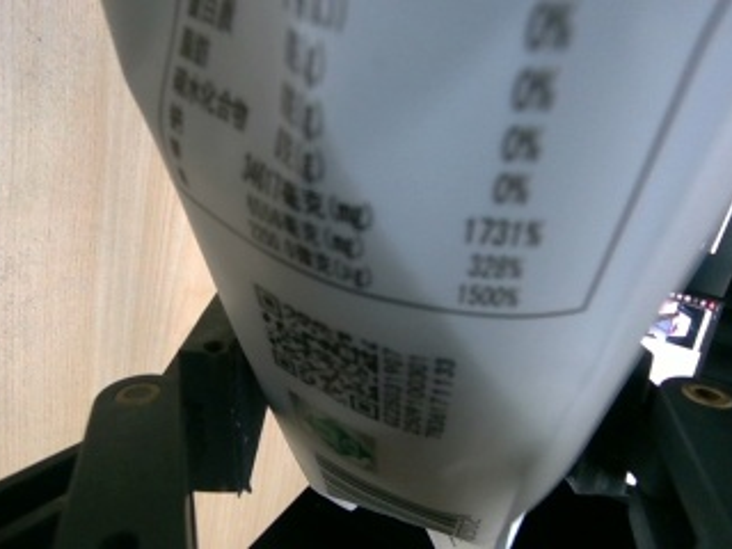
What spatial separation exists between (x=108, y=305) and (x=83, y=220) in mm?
39

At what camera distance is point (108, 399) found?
0.227ft

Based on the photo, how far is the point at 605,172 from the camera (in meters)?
0.043

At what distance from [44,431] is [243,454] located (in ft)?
0.502

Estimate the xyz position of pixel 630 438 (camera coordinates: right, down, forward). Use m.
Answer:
(0.042, 0.026, 0.080)

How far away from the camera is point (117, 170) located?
0.611 feet

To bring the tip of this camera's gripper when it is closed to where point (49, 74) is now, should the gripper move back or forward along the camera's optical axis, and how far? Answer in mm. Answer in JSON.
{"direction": "forward", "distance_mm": 41}

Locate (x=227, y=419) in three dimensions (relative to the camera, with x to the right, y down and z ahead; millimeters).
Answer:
(-22, 23, 79)

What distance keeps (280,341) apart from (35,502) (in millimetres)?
39

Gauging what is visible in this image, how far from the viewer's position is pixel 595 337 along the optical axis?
55 millimetres

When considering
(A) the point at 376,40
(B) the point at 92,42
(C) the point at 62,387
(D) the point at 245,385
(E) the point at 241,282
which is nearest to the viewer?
(A) the point at 376,40

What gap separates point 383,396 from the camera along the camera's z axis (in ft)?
0.213

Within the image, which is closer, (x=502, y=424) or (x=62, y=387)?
(x=502, y=424)

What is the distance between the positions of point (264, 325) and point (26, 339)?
0.501 feet

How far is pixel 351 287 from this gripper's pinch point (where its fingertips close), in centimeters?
6.0

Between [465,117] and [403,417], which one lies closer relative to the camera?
[465,117]

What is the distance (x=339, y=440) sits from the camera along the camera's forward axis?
7.6 cm

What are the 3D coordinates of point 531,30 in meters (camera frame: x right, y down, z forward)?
(0.012, -0.018, 0.037)

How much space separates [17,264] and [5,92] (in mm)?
55

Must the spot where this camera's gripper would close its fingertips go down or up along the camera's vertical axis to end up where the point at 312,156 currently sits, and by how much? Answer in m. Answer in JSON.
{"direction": "up", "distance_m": 0.019}

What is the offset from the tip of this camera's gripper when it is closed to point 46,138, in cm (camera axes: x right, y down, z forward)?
(-10.9, -5.4, 4.6)

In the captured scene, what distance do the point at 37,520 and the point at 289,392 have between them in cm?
3.6

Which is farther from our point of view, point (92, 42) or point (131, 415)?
point (92, 42)

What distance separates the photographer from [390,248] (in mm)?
49

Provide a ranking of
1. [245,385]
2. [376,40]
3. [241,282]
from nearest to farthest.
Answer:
[376,40]
[241,282]
[245,385]

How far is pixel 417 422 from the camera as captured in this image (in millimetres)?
67

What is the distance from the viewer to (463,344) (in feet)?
0.182
